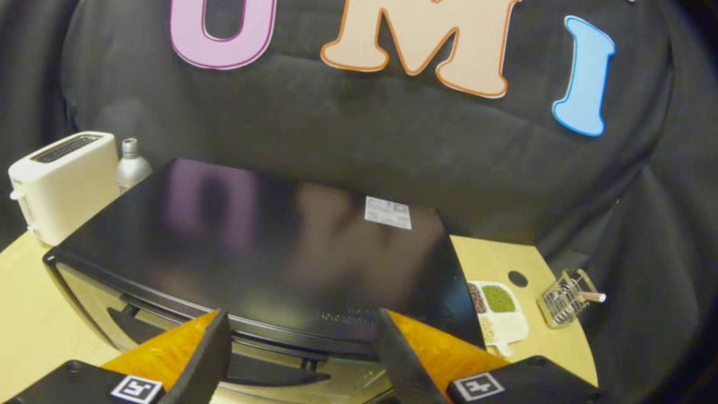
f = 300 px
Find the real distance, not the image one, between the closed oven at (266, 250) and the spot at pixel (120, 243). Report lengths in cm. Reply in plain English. From the closed oven at (266, 250) to the spot at pixel (120, 243) it is 11.1 centimeters.
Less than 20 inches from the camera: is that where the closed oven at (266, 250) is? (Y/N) Y
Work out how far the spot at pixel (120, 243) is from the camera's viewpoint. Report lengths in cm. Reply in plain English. The distance from the camera to the spot at pixel (120, 243) is 16.0 centimeters.
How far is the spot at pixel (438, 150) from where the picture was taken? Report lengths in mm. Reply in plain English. The spot at pixel (438, 150) appears at a camera distance of 575 millimeters.
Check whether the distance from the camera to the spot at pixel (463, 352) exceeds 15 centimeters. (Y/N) N
